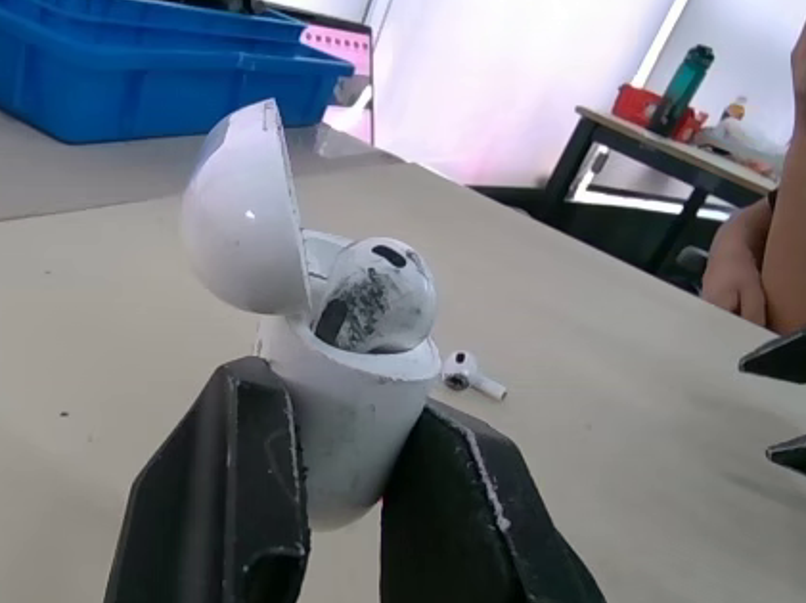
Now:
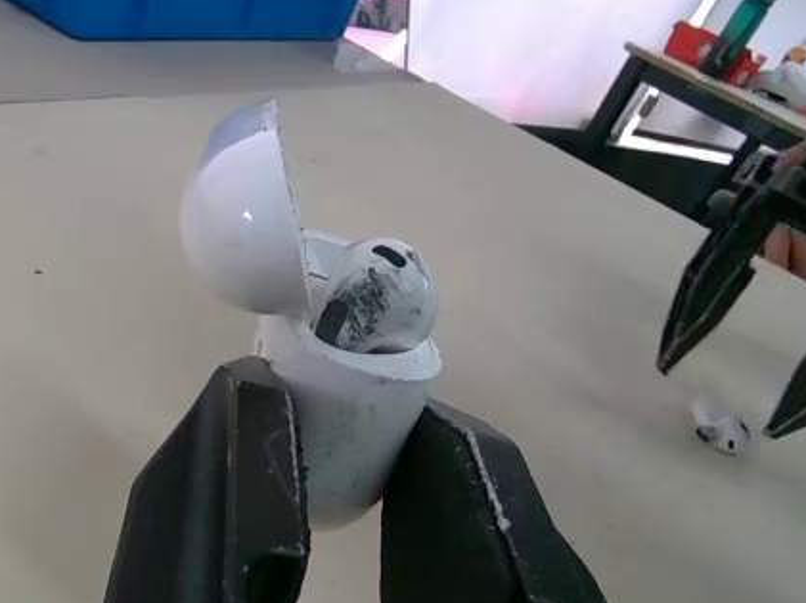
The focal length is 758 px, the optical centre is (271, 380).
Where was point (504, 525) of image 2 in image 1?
on the gripper
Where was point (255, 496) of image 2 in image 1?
on the gripper
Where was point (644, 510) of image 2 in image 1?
out of view
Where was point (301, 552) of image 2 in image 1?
on the gripper
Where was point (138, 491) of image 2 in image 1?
on the gripper
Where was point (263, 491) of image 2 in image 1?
on the gripper
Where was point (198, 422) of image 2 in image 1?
on the gripper
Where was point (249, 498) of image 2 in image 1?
on the gripper
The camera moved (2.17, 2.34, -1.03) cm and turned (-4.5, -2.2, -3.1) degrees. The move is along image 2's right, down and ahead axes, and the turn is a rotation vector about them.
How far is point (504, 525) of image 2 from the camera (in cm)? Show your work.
In image 1: it moves with the camera, so can't triangulate
Estimated depth ≈ 7.0 cm
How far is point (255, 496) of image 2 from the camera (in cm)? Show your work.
In image 1: it moves with the camera, so can't triangulate
Estimated depth ≈ 6.6 cm
